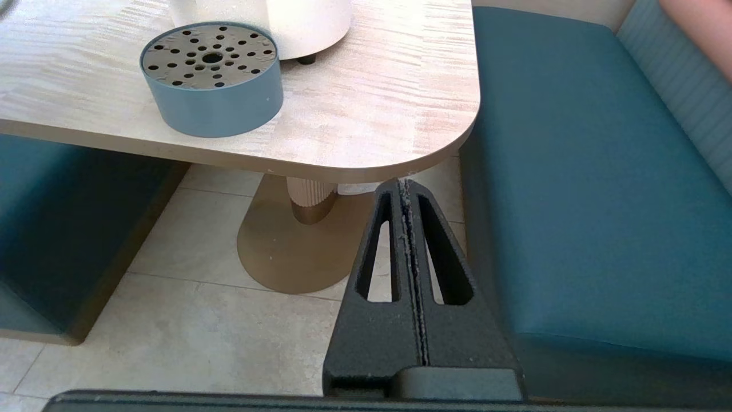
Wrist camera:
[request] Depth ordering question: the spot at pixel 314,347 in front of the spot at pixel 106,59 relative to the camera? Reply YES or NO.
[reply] NO
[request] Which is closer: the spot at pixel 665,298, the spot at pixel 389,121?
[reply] the spot at pixel 389,121
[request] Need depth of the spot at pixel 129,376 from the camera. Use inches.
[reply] 33.8 inches
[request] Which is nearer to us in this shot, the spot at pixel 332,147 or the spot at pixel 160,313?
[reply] the spot at pixel 332,147
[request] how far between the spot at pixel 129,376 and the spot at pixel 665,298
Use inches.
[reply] 43.8 inches
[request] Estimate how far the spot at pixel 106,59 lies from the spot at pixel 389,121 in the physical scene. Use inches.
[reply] 12.9 inches
